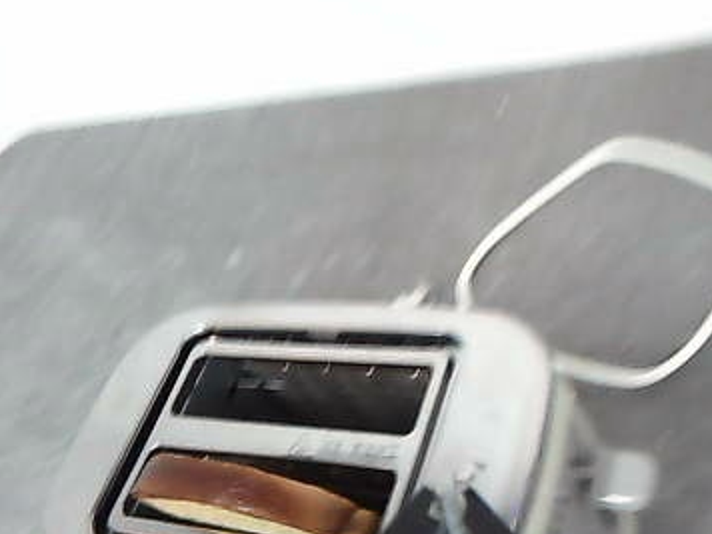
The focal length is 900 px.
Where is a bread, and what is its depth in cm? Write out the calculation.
Location: (191, 489)
Endpoints: (250, 533), (262, 471)
Size in the image = sqrt((262 - 250)^2 + (533 - 471)^2) = 63 px
Physical size ≈ 2.6 cm
Depth = focal length * physical size / size in the image = 900 * 2.6 / 63 = 37.1 cm
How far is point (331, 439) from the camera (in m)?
0.395
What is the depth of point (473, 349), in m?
0.392
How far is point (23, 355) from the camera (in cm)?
80.9
